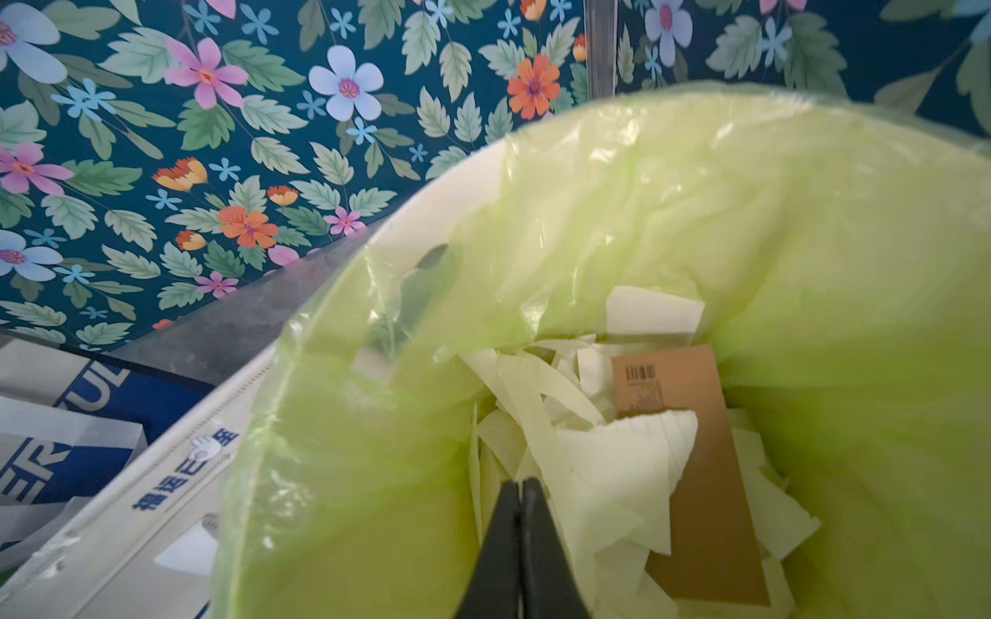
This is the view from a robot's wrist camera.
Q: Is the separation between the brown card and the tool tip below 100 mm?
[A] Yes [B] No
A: B
